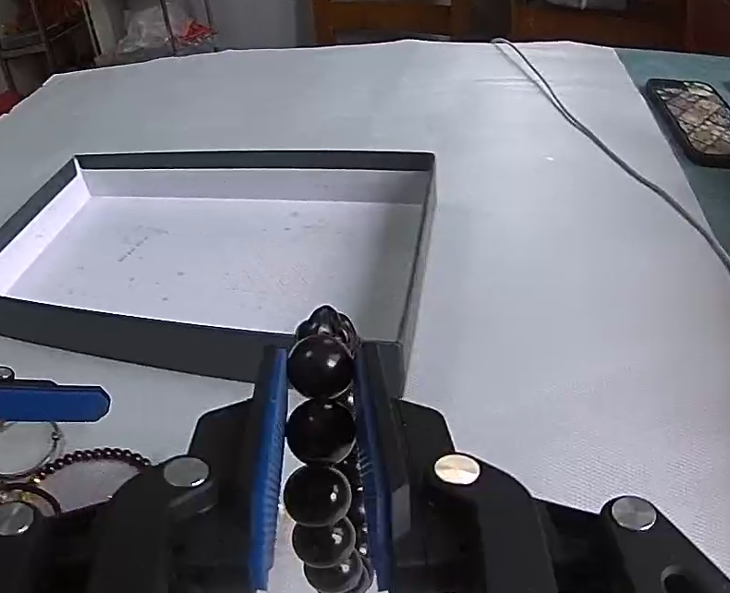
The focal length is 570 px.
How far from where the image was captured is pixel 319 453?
116 mm

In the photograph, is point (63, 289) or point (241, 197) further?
point (241, 197)

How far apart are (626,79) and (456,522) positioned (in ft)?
1.902

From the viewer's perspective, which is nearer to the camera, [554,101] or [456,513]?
[456,513]

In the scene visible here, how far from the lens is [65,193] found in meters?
0.412

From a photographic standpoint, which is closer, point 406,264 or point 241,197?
point 406,264

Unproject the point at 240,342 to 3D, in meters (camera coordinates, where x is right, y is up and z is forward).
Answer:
(-0.058, -0.022, 0.265)

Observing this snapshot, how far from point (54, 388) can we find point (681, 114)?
1.721 feet

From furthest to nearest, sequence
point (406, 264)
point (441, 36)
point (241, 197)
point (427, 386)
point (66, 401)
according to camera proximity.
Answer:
point (441, 36) → point (241, 197) → point (406, 264) → point (427, 386) → point (66, 401)

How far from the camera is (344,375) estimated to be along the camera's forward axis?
0.116 m

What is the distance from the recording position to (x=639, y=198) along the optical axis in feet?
1.236

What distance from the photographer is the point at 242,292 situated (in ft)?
1.108

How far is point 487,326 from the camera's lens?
12.03 inches

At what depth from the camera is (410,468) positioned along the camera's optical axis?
83 mm

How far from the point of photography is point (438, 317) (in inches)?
12.38

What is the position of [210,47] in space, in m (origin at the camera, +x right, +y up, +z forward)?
(-0.392, 0.633, 1.316)

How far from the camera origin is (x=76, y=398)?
0.225 m

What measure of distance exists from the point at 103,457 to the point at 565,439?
222mm

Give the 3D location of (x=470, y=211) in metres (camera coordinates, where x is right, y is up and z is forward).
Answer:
(0.073, 0.058, 0.384)

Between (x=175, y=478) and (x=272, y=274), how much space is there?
277 millimetres

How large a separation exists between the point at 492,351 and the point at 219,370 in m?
0.141

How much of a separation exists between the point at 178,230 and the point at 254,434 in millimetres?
331

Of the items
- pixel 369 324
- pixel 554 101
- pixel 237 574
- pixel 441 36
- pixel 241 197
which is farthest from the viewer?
pixel 441 36
